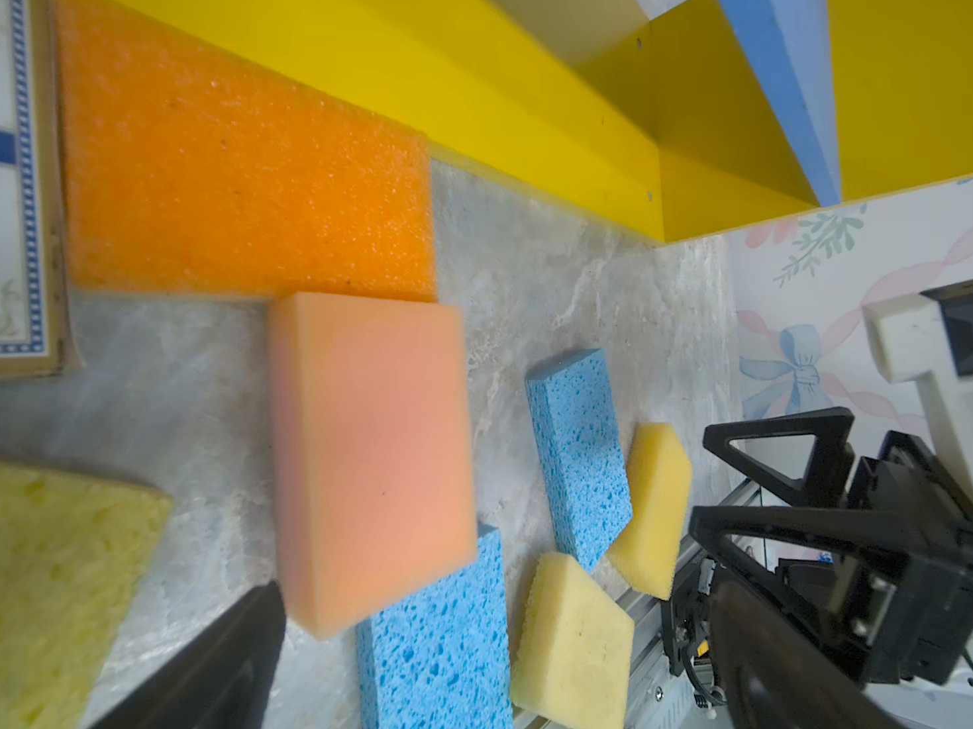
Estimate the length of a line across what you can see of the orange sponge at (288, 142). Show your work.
Physical size ≈ 11.6 cm
Opposite edges: (63, 139), (426, 145)
Size in the image = √((426 - 63)² + (145 - 139)²) = 363 px
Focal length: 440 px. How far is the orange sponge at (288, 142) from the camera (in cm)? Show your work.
Distance from the camera = focal length · physical size / size in the image = 440 · 11.6 / 363 = 14.1 cm
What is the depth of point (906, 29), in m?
0.308
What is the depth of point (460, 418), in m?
0.184
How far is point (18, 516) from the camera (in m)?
0.098
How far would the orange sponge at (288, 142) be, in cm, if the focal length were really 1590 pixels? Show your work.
Distance from the camera = focal length · physical size / size in the image = 1590 · 11.6 / 363 = 50.8 cm
